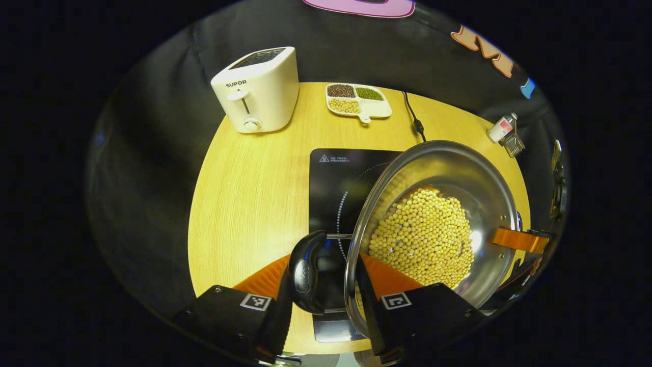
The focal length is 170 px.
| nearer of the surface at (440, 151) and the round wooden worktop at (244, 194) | the surface at (440, 151) |
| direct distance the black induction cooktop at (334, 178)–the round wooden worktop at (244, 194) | 6.0 inches |
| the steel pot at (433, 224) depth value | 7.0 inches |
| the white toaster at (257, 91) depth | 7.6 inches |
